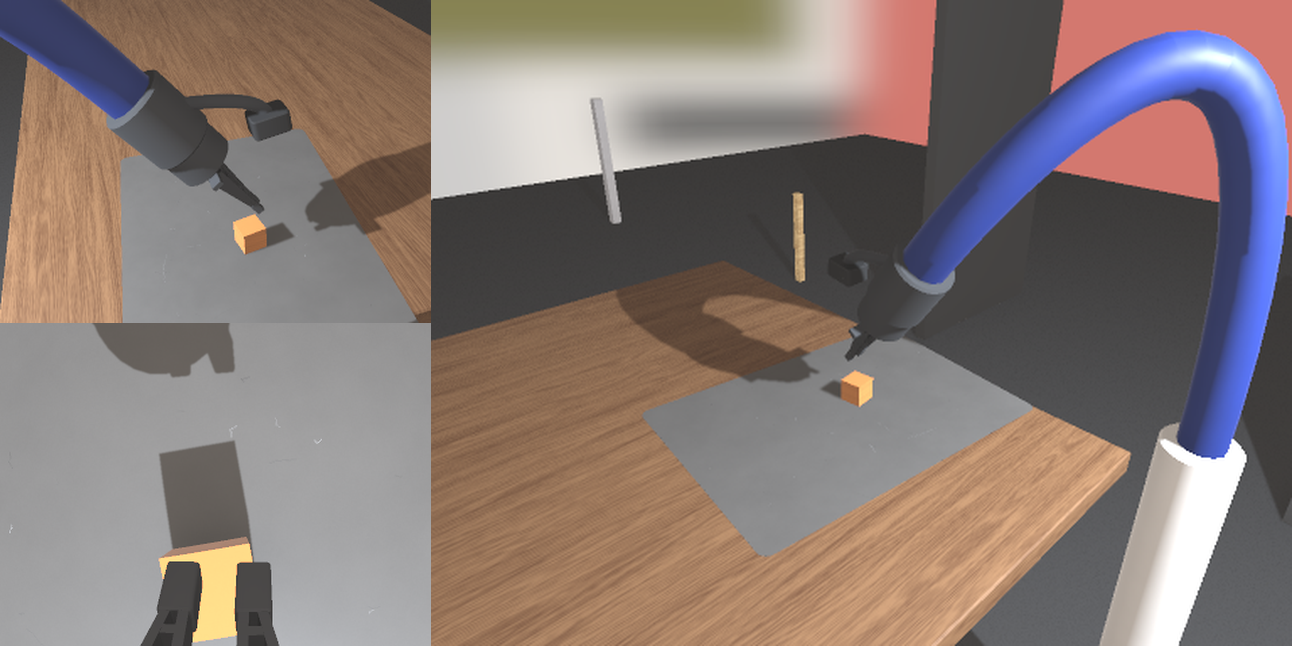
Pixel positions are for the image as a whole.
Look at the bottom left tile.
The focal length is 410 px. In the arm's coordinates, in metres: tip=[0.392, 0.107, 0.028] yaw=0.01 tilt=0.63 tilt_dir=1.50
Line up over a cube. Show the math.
Cube: at (215, 583)
Where the gripper would land if lowered vertically: (222, 559)
Offset right in the image ≈ -0.002 m
Offset up in the image ≈ -0.008 m
Image right, in the arm's axes = (cos(yaw), sin(yaw)) = (cos(0.01), sin(0.01)) = (1.000, 0.010)
Image up, in the arm's axes = (-sin(yaw), cos(yaw)) = (-0.010, 1.000)
Move = offset right · image right + offset up · image up = -0.002 · (1.000, 0.010) + (-0.008) · (-0.010, 1.000) = (-0.002, -0.008) m
New position = tip + move = (0.392, 0.107) + (-0.002, -0.008) = (0.390, 0.099) m
Length of the move = √((-0.002)² + (-0.008)²) = 0.008 m
Already lined up (within 0.02 m)? 0.008 < 0.02, so yes
